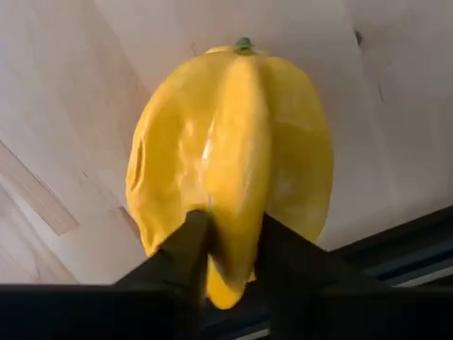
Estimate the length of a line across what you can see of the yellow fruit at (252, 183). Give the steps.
True span: about 7.6 cm
Opposite edges: (146, 105), (318, 232)
Span in pixels = sqrt((318 - 146)^2 + (232 - 105)^2) = 214 px
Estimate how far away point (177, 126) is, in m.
0.10
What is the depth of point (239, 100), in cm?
8.6
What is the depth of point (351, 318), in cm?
4.5
